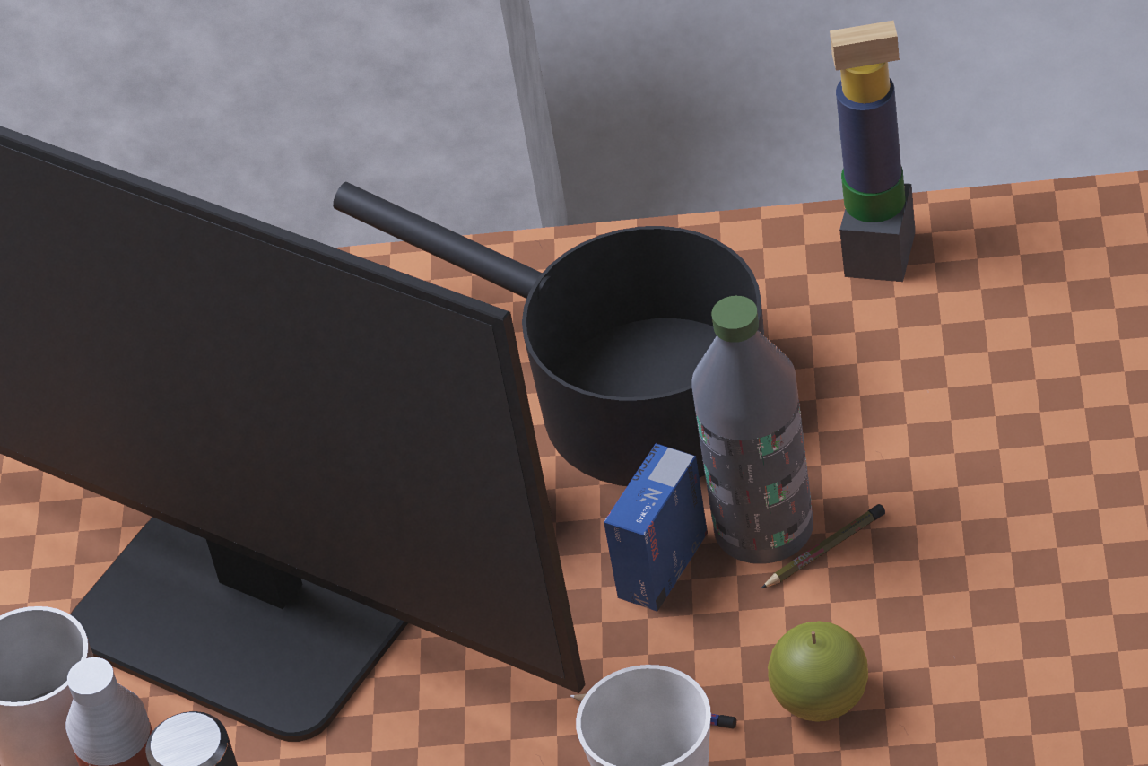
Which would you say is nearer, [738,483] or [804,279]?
[738,483]

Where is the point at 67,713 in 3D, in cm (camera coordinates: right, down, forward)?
(-33.7, 22.0, 246.7)

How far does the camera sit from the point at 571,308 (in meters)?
2.694

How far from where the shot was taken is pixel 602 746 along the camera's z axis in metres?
2.409

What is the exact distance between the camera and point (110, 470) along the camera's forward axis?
8.378ft

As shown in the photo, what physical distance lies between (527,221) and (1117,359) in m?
1.255

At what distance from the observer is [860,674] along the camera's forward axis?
243.9 cm

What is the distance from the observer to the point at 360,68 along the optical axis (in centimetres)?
366.4

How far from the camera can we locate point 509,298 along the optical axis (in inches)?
109.16

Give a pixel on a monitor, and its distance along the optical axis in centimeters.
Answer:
(270,444), 240.8 centimeters

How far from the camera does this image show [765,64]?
4278 mm

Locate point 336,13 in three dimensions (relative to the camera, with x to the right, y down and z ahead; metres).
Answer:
(-0.231, -0.360, 3.610)

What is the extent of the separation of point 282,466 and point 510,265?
0.310 m

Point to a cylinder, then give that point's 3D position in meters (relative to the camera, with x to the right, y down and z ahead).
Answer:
(869, 142), at (0.211, -0.172, 2.647)

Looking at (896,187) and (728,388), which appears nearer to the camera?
(728,388)

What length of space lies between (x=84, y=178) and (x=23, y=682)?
422mm

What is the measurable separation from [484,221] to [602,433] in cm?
124.8

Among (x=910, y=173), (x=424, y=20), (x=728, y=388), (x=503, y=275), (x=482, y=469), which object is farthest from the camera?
(x=910, y=173)

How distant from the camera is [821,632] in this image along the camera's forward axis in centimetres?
244.2
